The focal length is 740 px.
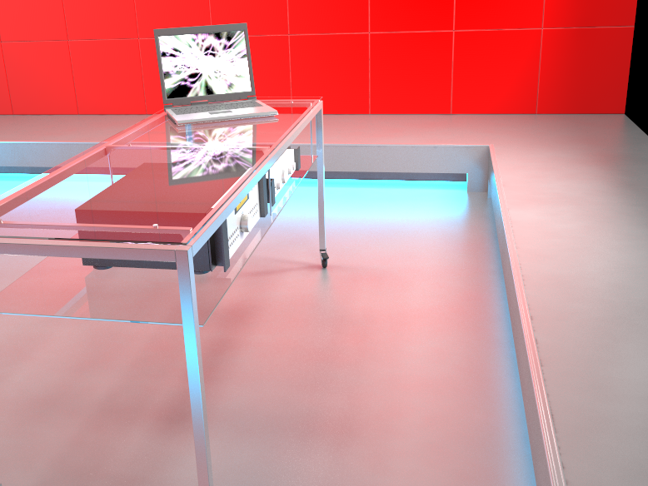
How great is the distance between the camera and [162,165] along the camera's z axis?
190cm

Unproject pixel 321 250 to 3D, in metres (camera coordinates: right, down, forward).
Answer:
(-0.01, 0.03, 2.99)

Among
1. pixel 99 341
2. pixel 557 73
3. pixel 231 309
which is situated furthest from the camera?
pixel 557 73

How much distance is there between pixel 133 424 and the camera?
201 cm

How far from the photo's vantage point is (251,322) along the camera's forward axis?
256 centimetres

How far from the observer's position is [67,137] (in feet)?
14.1

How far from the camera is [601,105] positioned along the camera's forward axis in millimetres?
4417

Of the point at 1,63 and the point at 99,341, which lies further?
the point at 1,63

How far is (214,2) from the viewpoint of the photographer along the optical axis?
455cm

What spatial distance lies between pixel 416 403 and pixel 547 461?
0.66 metres

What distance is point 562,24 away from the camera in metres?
4.29

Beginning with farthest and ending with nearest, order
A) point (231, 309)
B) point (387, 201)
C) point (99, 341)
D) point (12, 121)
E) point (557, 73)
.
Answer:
point (12, 121) → point (557, 73) → point (387, 201) → point (231, 309) → point (99, 341)

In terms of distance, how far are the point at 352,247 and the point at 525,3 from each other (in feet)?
6.70

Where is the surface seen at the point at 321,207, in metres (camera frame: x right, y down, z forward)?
(-0.01, -0.14, 2.92)

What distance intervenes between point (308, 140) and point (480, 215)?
3.44ft

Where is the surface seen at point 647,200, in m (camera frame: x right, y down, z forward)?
(1.24, -0.17, 2.92)

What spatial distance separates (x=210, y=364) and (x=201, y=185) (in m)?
0.78

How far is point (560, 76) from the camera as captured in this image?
4396 millimetres

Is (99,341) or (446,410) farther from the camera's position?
(99,341)

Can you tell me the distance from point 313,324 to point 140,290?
3.17 feet

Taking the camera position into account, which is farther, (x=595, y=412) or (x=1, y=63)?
(x=1, y=63)

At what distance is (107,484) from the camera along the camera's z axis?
178 cm

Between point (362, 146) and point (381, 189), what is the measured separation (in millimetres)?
260
